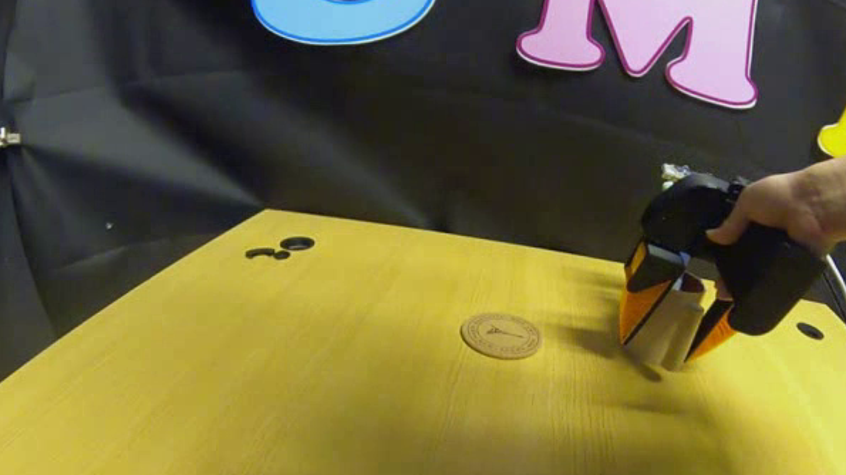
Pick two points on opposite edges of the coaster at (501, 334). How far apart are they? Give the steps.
True size ≈ 9.0 cm
Opposite edges: (461, 336), (541, 336)
Size in pixels = 541 - 461 = 80 px
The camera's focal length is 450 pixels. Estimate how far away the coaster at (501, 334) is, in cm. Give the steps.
Depth = focal length * true size / size in pixels = 450 * 9.0 / 80 = 50.6 cm
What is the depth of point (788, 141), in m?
0.50
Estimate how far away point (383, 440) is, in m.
0.34
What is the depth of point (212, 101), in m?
0.60
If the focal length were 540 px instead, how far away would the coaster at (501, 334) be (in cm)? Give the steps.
Depth = focal length * true size / size in pixels = 540 * 9.0 / 80 = 60.8 cm
